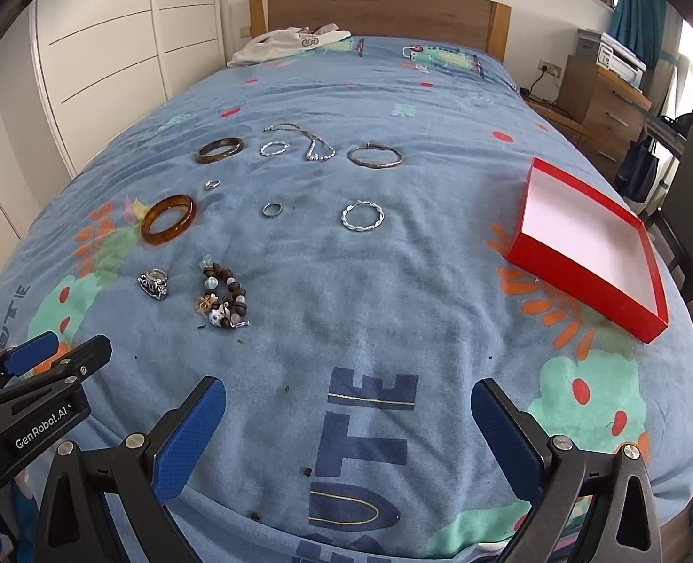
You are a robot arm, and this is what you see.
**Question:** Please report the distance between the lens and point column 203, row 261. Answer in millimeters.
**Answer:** 247 millimeters or so.

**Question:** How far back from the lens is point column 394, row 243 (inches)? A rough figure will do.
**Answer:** It's about 10 inches away.

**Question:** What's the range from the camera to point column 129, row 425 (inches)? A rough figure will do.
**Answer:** Point column 129, row 425 sits about 6 inches away.

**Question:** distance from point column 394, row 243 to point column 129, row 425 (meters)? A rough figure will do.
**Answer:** approx 0.27 meters

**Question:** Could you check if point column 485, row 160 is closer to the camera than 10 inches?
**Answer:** no

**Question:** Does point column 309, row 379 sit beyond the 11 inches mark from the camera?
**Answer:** no

